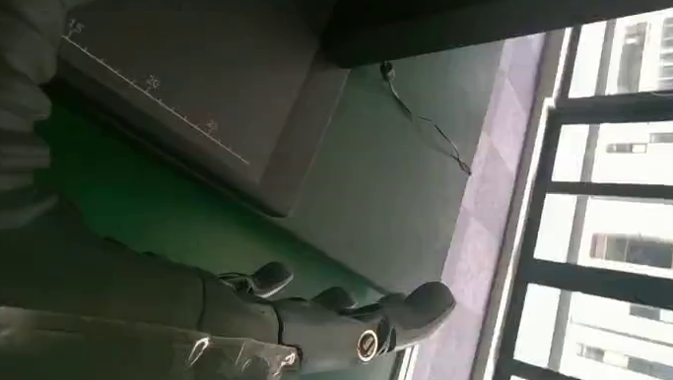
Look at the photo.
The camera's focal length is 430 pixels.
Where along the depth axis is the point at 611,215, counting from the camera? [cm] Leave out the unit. 134.6
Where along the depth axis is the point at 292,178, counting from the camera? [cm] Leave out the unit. 31.5
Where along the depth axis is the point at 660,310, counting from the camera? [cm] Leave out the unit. 120.8
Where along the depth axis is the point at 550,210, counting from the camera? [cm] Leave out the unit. 143.0
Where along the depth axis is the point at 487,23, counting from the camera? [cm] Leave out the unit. 24.0
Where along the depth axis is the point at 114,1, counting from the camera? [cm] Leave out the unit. 21.9
